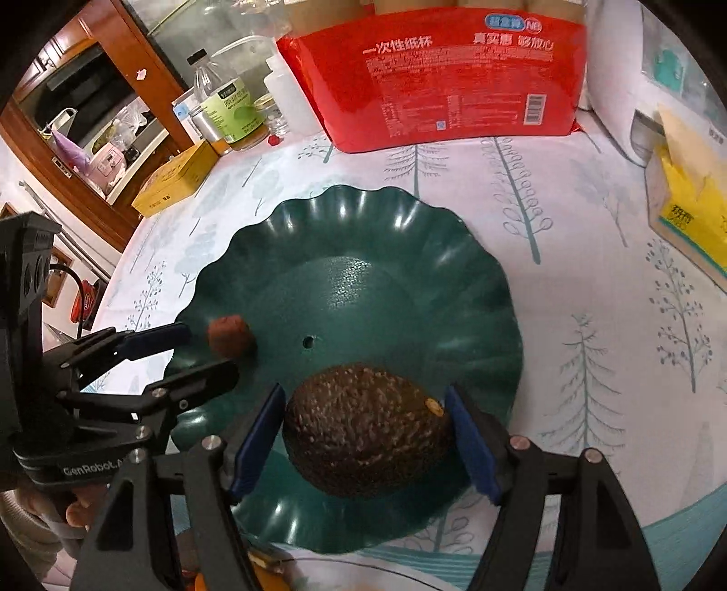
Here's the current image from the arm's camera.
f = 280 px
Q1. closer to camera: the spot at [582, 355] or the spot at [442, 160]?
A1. spot at [582, 355]

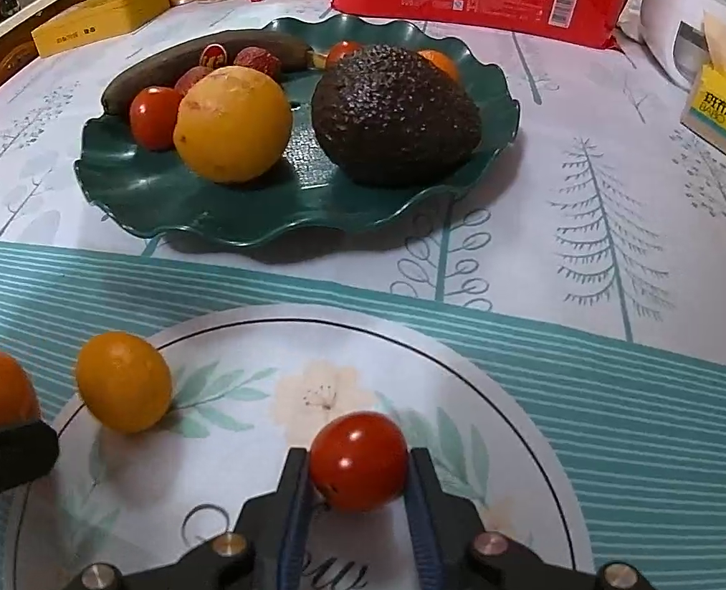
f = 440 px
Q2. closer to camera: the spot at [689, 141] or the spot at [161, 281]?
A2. spot at [161, 281]

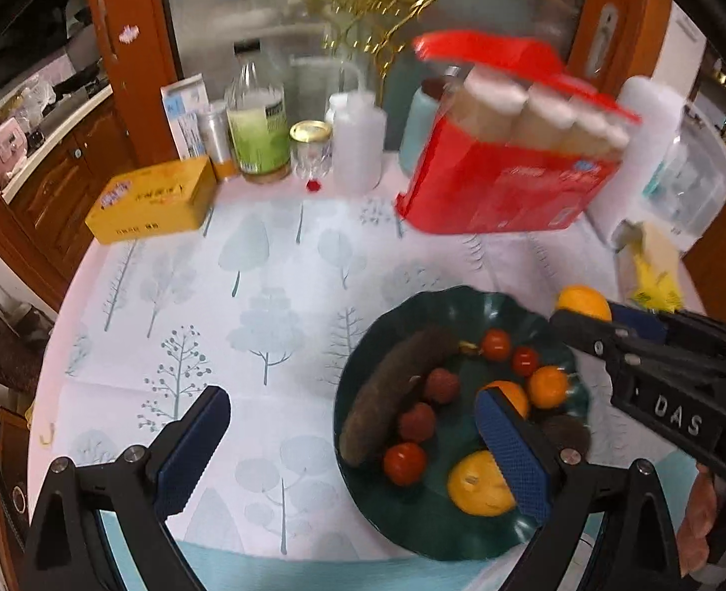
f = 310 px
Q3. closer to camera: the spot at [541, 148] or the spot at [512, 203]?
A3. spot at [541, 148]

